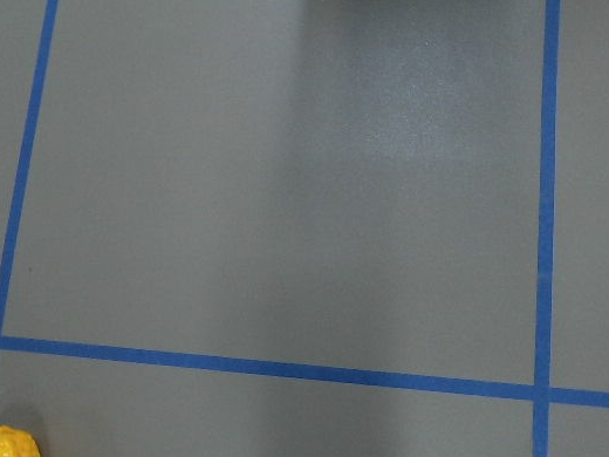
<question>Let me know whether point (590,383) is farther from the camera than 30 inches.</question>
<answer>Nope</answer>
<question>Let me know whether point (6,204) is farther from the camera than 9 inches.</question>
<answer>Yep</answer>
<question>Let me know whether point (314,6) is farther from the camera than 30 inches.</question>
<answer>Nope</answer>
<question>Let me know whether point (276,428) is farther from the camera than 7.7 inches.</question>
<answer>Yep</answer>
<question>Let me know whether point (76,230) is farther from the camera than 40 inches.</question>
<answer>Nope</answer>
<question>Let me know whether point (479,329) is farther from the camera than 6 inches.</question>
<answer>Yep</answer>
